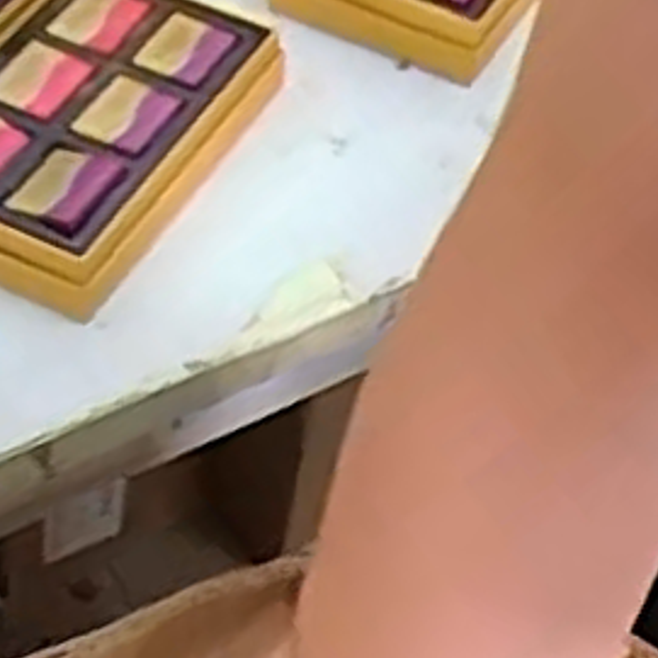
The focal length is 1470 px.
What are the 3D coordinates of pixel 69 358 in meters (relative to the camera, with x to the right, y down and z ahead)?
(-0.097, 0.011, 0.543)

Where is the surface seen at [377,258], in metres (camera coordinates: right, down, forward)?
(0.019, -0.028, 0.596)

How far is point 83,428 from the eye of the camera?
0.53 metres

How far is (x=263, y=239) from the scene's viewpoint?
0.61 m

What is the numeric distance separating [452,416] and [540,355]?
22 millimetres

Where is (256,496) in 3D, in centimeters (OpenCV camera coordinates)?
(-6.0, 13.7, 120.3)

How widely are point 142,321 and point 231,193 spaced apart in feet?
0.29

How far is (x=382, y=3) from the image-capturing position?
0.68 meters

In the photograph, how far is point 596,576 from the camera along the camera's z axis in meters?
0.32

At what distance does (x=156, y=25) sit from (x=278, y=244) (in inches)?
4.47

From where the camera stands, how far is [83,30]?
0.64 metres

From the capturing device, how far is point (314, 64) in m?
0.68

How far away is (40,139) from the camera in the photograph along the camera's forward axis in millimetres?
585

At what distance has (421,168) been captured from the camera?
0.64m

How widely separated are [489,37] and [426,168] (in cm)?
7.8

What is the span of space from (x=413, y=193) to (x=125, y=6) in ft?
0.50

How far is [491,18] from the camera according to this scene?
2.214 ft
